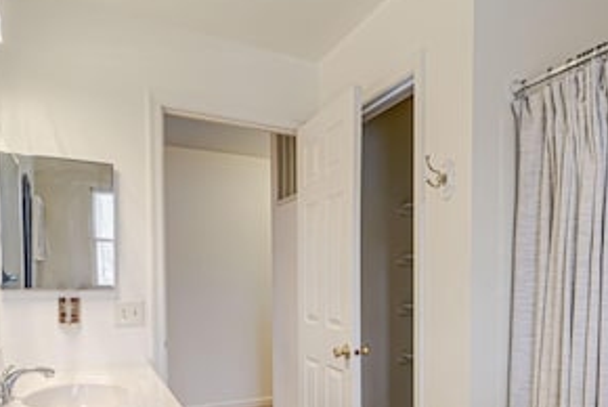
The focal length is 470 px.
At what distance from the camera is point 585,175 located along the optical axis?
1366mm

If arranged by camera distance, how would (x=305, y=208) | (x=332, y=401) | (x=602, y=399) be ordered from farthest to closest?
(x=305, y=208)
(x=332, y=401)
(x=602, y=399)

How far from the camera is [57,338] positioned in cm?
222

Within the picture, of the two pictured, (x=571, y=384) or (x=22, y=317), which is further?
(x=22, y=317)

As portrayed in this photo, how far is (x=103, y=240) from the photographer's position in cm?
234

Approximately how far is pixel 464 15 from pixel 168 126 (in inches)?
115

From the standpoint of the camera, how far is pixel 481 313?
1.54m

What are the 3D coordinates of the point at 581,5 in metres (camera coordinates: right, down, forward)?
(1.14, -0.78, 1.93)

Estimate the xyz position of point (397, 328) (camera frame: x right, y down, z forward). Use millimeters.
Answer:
(609, 803, 2855)

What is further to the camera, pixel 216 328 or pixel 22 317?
pixel 216 328

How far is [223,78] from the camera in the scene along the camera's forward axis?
2673 millimetres

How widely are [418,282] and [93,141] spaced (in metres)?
1.58

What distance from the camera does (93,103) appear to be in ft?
8.04

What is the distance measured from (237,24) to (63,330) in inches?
63.3

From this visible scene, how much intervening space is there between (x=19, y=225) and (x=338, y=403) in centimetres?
152

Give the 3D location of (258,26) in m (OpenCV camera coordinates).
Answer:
(-0.16, -0.79, 2.55)

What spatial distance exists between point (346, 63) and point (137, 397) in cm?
181

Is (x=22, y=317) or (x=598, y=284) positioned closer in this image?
(x=598, y=284)

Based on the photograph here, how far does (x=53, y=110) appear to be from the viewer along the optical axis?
2.39m

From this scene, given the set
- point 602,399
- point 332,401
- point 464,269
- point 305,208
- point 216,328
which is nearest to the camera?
point 602,399

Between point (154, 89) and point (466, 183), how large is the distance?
5.21ft

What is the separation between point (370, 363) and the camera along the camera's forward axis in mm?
2786

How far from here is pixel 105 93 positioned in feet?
8.12
